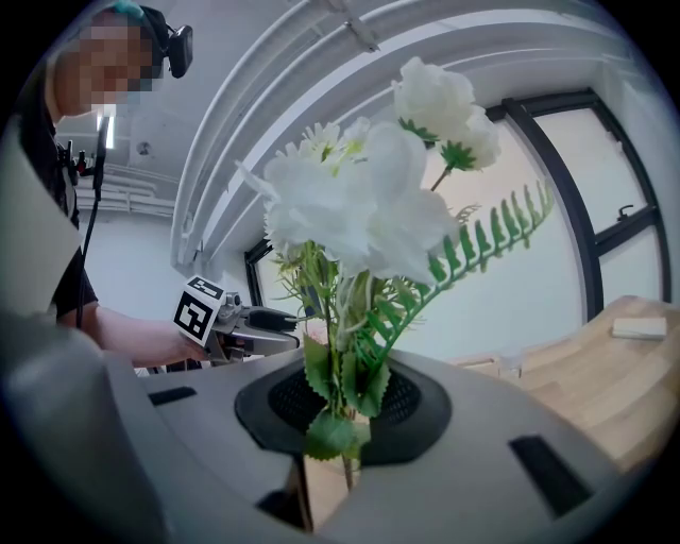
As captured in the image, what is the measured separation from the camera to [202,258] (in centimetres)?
178.4

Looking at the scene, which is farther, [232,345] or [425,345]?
[425,345]

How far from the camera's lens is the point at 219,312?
19.3cm

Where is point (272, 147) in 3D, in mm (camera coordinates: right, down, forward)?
(-443, -773, 819)

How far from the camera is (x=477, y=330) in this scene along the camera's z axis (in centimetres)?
64.4

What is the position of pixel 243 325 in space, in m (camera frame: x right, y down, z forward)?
(-0.149, 0.085, 0.212)

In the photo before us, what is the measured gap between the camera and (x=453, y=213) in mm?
703

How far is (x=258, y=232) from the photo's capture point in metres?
1.456

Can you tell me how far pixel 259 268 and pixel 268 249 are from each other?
12.12 inches

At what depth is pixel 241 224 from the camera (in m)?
1.319

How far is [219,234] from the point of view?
5.002 feet

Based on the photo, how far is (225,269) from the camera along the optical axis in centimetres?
151.8

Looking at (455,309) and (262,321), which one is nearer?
(262,321)

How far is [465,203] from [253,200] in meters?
1.428

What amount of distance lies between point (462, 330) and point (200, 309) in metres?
0.995

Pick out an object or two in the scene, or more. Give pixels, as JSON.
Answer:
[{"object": "stems", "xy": [342, 396]}]

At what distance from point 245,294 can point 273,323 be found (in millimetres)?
1647

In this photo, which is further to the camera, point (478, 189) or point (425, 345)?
point (425, 345)
